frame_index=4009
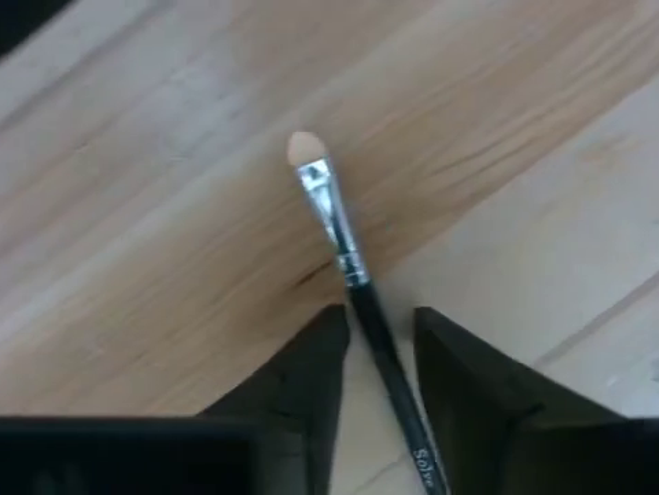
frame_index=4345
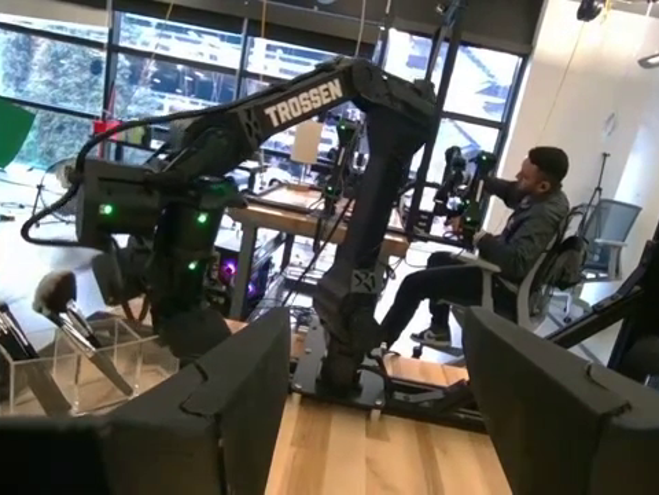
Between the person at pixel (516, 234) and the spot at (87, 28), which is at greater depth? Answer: spot at (87, 28)
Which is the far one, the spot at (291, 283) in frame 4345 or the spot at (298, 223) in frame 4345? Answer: spot at (291, 283) in frame 4345
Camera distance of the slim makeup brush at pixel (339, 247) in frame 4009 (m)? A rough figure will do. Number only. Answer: 0.09
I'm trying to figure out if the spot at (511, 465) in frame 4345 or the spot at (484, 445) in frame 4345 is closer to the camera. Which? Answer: spot at (511, 465) in frame 4345
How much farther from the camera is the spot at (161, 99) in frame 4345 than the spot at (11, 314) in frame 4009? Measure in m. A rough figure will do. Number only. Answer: 4.02
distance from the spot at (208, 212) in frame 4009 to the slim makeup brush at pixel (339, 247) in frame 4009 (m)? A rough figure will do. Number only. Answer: 0.03
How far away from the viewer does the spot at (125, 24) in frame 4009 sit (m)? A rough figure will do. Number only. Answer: 0.08
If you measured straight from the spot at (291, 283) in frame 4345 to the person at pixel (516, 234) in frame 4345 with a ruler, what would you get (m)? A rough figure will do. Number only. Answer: 1.38
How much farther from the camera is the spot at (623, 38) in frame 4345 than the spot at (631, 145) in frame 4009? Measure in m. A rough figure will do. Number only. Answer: 3.55
